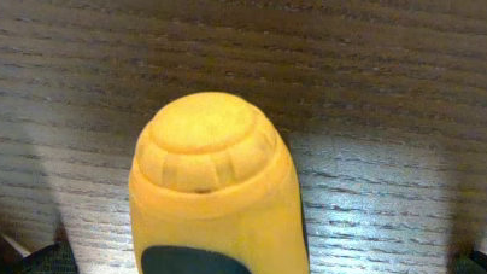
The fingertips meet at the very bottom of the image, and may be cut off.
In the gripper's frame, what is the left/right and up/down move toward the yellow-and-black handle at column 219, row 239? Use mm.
left by 5, then up by 36

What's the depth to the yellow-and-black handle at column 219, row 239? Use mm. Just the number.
53

